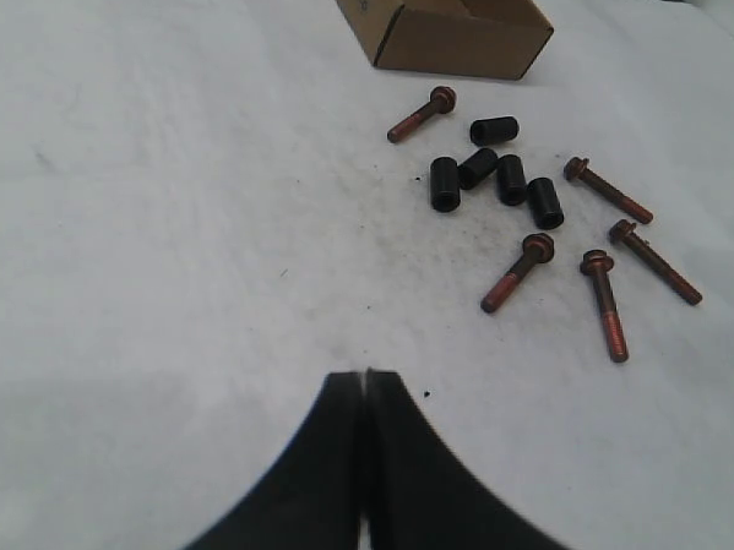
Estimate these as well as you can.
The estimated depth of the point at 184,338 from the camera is 25.0 centimeters.
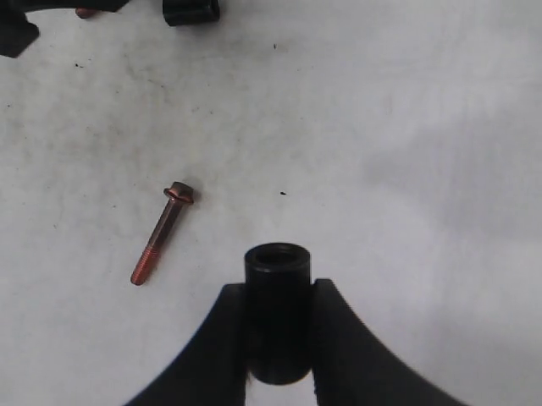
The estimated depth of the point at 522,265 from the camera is 22.9 centimeters.
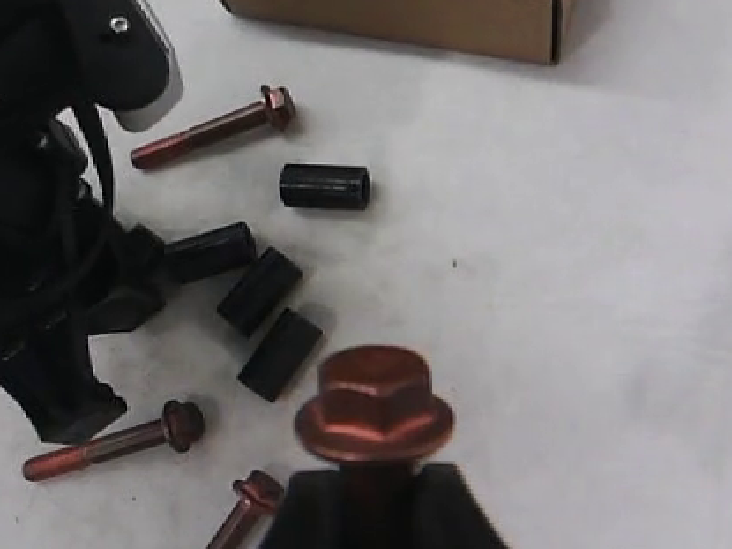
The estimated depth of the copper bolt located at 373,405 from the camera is 10.2 centimeters.
